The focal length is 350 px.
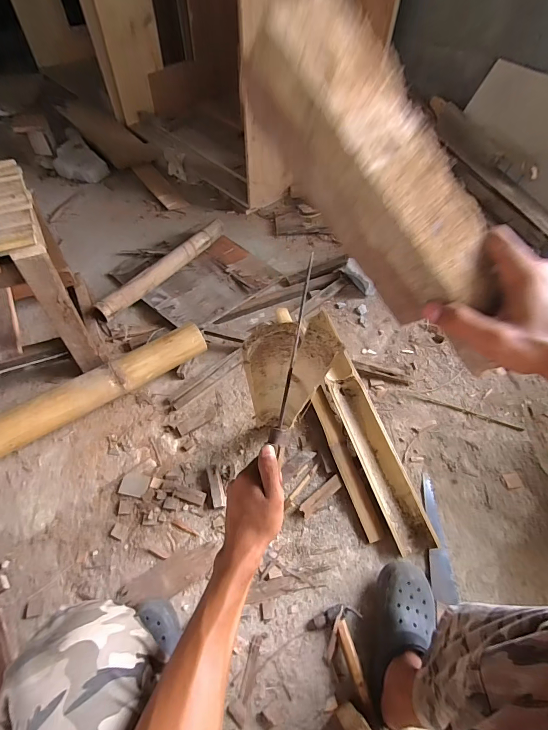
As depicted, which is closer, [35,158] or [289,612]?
[289,612]

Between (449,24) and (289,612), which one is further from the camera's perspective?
(449,24)

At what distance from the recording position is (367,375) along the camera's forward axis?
40.16 inches

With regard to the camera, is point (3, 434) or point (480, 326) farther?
point (3, 434)

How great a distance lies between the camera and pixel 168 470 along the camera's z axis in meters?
0.870

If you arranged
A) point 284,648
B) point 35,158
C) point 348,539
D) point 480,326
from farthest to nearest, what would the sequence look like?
point 35,158
point 348,539
point 284,648
point 480,326

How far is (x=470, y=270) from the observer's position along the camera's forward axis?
0.282 m

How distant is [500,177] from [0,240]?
1511mm

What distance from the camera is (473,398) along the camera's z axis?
100.8 cm

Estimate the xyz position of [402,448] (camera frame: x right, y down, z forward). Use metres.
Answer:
(0.346, 0.228, 0.918)

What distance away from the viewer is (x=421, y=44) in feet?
4.399

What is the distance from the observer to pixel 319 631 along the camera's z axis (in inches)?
27.34

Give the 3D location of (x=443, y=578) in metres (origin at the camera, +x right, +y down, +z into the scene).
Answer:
(0.382, 0.484, 0.752)

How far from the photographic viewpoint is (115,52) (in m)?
1.599

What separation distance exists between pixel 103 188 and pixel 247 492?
164.3 centimetres

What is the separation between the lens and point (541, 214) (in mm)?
1186

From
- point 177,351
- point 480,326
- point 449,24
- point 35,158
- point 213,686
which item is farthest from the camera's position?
point 35,158

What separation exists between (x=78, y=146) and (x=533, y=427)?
209.3 cm

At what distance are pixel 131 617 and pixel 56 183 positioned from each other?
1.793m

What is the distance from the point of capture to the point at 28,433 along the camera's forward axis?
0.836m

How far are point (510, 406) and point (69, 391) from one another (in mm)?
1190

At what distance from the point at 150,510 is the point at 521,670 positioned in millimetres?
732

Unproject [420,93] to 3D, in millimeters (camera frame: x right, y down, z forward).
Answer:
(577, -1064, 1431)
